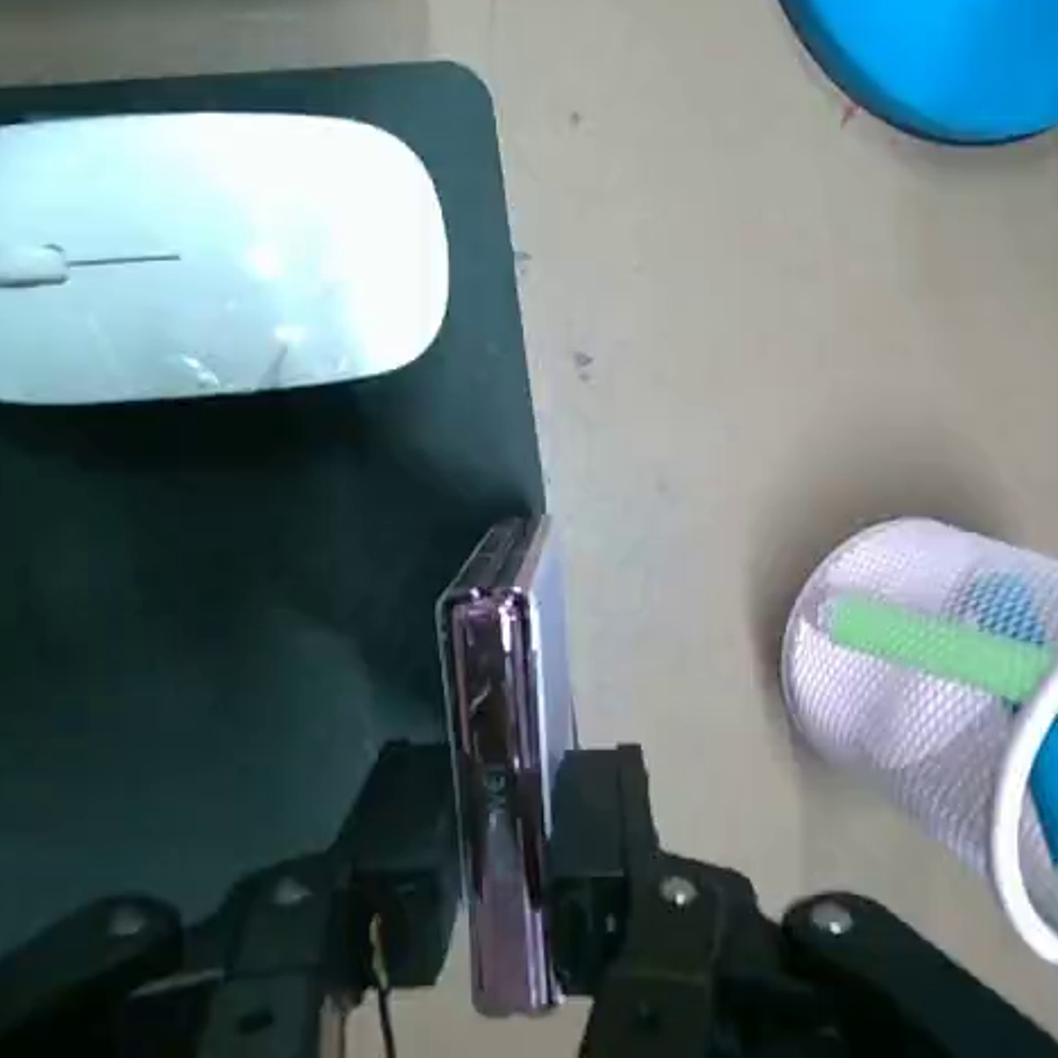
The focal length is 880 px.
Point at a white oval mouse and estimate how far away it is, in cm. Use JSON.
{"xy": [143, 254], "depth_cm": 17.9}
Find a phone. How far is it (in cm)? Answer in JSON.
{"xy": [501, 615], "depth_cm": 12.2}
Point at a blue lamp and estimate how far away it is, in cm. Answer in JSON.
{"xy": [959, 55], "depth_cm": 23.3}
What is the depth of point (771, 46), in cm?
23.0
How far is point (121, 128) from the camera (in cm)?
17.5
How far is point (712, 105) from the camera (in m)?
0.23
